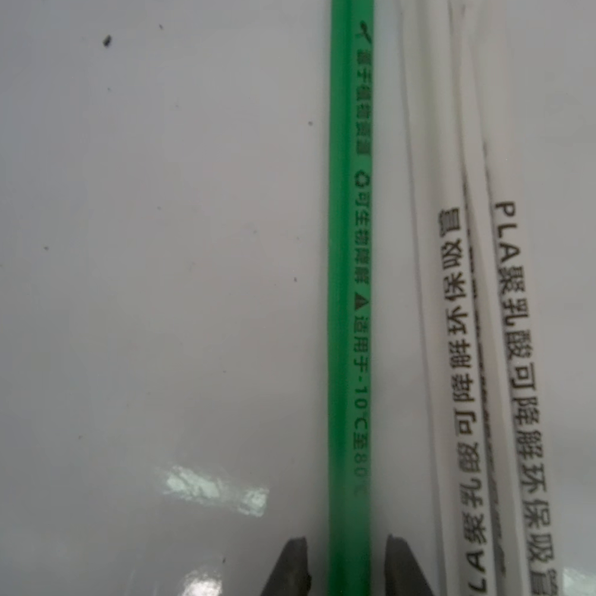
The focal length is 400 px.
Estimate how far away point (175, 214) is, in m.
0.102
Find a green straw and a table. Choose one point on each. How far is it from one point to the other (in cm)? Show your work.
Green straw: at (349, 300), depth ≈ 9.9 cm
Table: at (31, 300), depth ≈ 10.0 cm
Gap in the image plane ≈ 8.0 cm
Depth gap = 10.0 - 9.9 = 0.1 cm
Distance = √(gap in the image plane² + depth gap²) = √(8.0² + 0.1²) = 8.0 cm
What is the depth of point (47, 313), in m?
0.100
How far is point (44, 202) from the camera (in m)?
0.102
